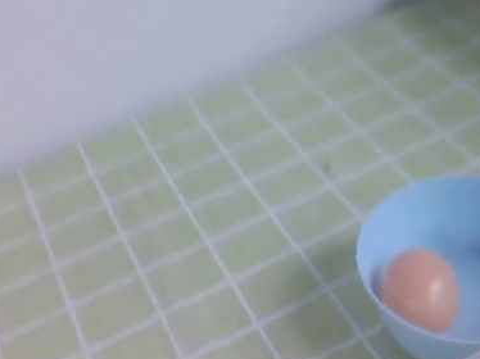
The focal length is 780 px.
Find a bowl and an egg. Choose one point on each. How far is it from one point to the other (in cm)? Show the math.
Bowl: pixel (458, 216), depth ≈ 47.5 cm
Egg: pixel (419, 283), depth ≈ 42.6 cm
Offset in the image plane ≈ 4.5 cm
Depth offset = 47.5 - 42.6 = 4.9 cm
Straight-line distance = √(offset in the image plane² + depth offset²) = √(4.5² + 4.9²) = 6.7 cm
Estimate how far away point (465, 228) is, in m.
0.47
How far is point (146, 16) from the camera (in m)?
0.62
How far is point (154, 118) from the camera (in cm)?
64.9
